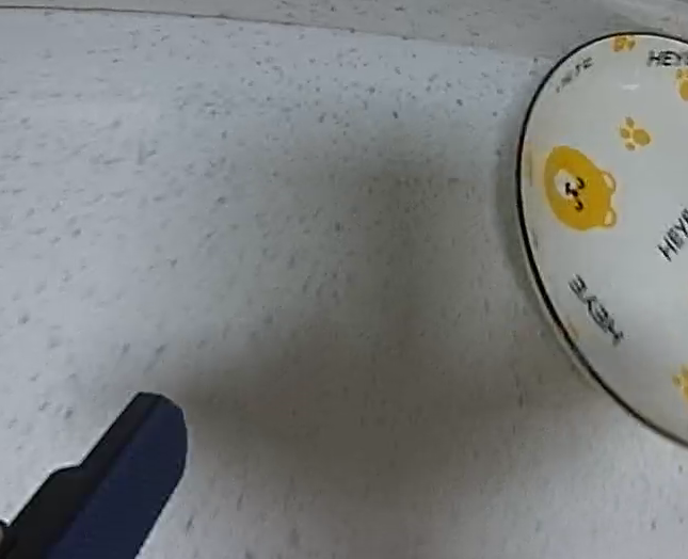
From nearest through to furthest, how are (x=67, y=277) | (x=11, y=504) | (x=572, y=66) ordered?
(x=11, y=504)
(x=67, y=277)
(x=572, y=66)

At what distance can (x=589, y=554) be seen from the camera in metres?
0.227

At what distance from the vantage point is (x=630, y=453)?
243mm

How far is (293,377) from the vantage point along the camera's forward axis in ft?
0.750

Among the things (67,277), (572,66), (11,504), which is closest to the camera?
(11,504)

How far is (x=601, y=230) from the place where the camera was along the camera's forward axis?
273 mm

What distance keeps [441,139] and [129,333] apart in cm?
14.8

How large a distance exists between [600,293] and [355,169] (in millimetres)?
115

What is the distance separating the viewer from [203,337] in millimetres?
226

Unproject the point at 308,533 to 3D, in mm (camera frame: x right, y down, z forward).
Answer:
(-14, 87, 212)

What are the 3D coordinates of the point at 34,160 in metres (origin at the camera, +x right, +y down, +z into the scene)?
(-0.121, -0.042, 0.230)

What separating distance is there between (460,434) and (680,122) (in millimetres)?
204

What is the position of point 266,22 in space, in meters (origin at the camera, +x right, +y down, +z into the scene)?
(-0.036, -0.108, 0.264)

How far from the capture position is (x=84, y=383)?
0.212 meters

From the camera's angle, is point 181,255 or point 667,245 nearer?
point 181,255

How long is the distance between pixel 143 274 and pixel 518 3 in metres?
0.191

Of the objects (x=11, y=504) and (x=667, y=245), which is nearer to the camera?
(x=11, y=504)

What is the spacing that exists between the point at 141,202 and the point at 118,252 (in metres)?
0.021

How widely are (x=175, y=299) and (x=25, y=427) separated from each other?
2.82 inches

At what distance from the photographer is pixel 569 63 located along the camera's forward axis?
26.6 cm

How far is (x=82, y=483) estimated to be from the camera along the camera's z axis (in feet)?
0.274

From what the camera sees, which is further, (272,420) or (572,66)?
(572,66)

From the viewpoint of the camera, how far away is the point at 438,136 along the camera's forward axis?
269mm
